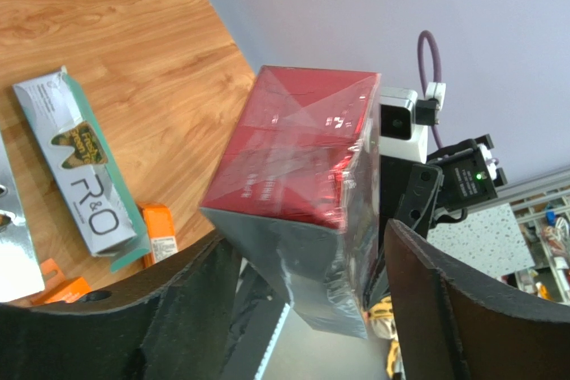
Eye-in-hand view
- What's the fingertip-to-target distance if the target is the box at <290, 203>? Answer in millimetres. Format: JSON
- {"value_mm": 59}
